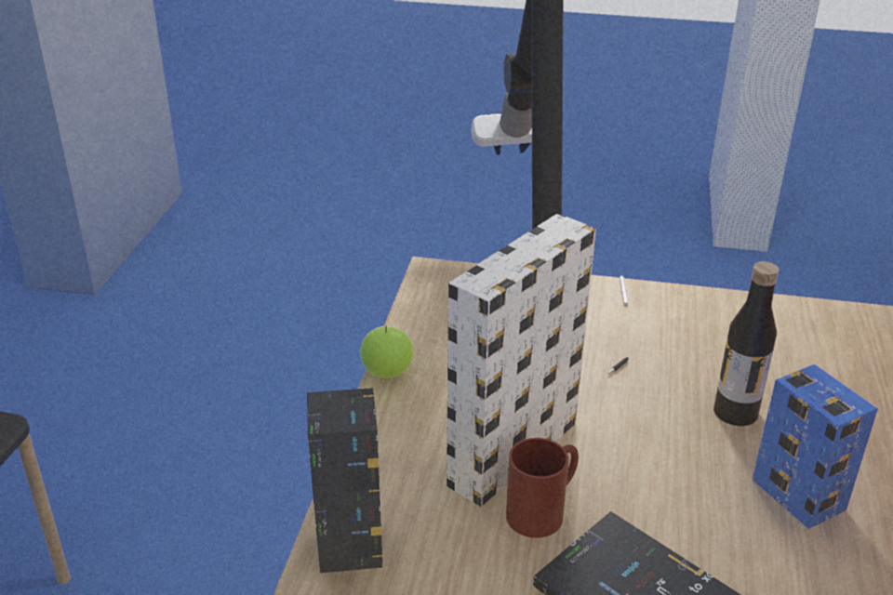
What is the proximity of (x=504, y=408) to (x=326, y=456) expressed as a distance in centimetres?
23.7

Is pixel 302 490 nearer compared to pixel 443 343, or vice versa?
pixel 443 343

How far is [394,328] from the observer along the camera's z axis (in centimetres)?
144.0

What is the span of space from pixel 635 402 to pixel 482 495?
0.298 m

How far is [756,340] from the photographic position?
1.295 m

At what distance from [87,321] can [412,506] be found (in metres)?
2.194

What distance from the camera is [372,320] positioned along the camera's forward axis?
317.0 cm

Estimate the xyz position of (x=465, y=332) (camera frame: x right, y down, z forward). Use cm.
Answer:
(2.1, 3.8, 112.2)

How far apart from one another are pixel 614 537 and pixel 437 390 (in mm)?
356

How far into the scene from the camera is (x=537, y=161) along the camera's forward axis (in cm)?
146.9

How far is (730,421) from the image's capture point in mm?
1372

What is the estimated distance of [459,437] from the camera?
47.67 inches

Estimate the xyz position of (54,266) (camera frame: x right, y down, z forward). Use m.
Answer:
(-1.239, -0.098, 3.238)

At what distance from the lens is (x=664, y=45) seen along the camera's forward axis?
206.21 inches

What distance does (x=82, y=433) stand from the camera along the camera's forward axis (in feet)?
8.930

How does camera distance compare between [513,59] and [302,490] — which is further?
[302,490]

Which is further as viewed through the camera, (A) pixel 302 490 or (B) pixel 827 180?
(B) pixel 827 180
